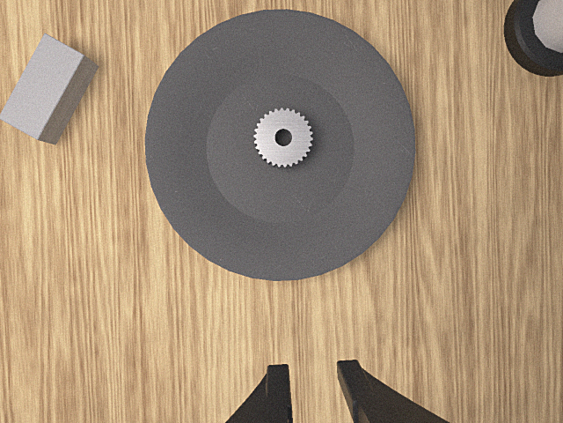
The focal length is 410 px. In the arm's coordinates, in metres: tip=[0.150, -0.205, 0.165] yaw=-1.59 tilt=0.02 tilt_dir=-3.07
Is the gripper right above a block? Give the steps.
Block: at (48, 90)
Spot straight below the gripper: (291, 273)
Offset right in the picture ≈ -0.203 m
Offset up in the picture ≈ 0.174 m
Picture right, in the arm's axes = (cos(yaw), sin(yaw)) = (cos(-1.59), sin(-1.59)) = (-0.019, -1.000)
Picture up, in the arm's axes = (-sin(yaw), cos(yaw)) = (1.000, -0.019)
Move = offset right * picture right + offset up * picture up = -0.203 * (-0.019, -1.000) + 0.174 * (1.000, -0.019) = (0.178, 0.200) m
Target = tip + move = (0.150, -0.205) + (0.178, 0.200) = (0.328, -0.005) m
Length of the move = sqrt(0.178^2 + 0.200^2) = 0.268 m
Lined up (within 0.02 m)? 0.268 >= 0.02, so no
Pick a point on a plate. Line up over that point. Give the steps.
Plate: at (257, 196)
Spot straight below the gripper: (291, 273)
Offset right in the picture ≈ -0.028 m
Offset up in the picture ≈ 0.072 m
Picture right, in the arm's axes = (cos(yaw), sin(yaw)) = (cos(-1.59), sin(-1.59)) = (-0.019, -1.000)
Picture up, in the arm's axes = (-sin(yaw), cos(yaw)) = (1.000, -0.019)
Move = offset right * picture right + offset up * picture up = -0.028 * (-0.019, -1.000) + 0.072 * (1.000, -0.019) = (0.073, 0.027) m
Target = tip + move = (0.150, -0.205) + (0.073, 0.027) = (0.223, -0.178) m
Length of the move = sqrt(0.073^2 + 0.027^2) = 0.078 m
Lined up before the move (within 0.02 m)? 0.078 >= 0.02, so no
